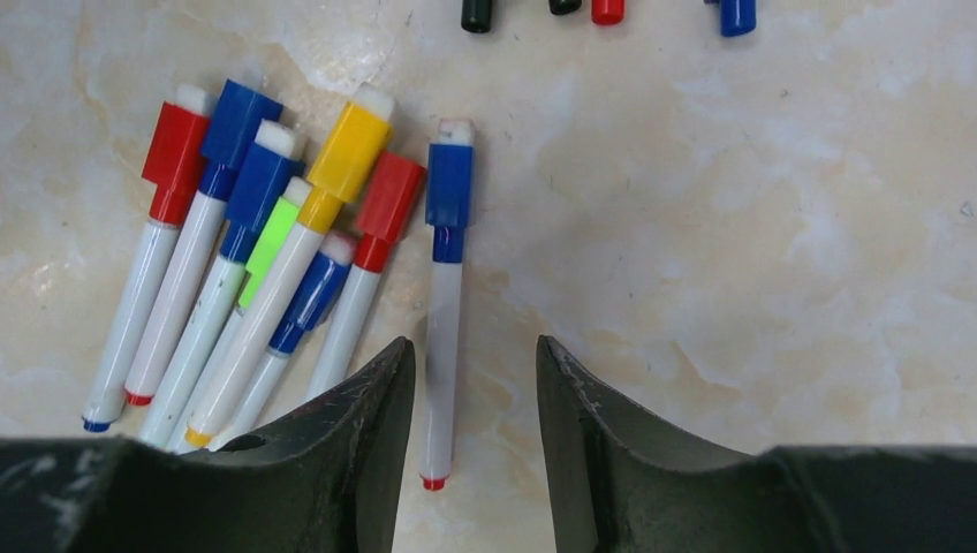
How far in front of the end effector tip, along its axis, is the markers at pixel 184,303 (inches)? 0.4
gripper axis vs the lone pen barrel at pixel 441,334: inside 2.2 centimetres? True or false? true
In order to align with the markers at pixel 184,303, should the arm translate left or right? left
